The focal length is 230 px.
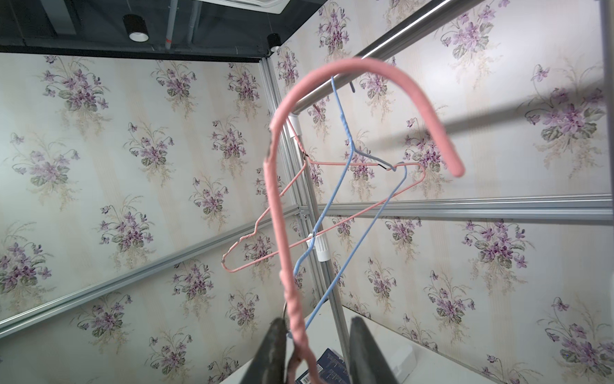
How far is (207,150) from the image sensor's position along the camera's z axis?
0.799 metres

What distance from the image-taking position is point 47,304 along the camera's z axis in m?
0.565

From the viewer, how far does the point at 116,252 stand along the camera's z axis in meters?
0.655

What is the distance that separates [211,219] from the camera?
79.9 centimetres

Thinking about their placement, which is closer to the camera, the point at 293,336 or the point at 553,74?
the point at 293,336

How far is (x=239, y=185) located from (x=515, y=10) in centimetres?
80.2

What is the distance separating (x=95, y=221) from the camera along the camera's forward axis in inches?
25.00

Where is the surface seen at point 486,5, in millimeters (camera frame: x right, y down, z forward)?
(320, -310, 408)

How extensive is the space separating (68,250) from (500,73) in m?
1.024

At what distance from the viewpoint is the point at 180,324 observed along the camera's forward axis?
0.732 meters

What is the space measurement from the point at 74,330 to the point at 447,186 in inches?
38.28

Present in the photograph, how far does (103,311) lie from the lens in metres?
0.633

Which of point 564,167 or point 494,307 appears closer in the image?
point 564,167

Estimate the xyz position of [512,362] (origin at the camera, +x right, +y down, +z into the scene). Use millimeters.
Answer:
(454, 350, 488)

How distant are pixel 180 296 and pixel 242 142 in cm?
51.4

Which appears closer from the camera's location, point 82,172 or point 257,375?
point 257,375

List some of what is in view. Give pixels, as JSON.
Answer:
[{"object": "bare pink hanger", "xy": [341, 164]}]

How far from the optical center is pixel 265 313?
0.891 m
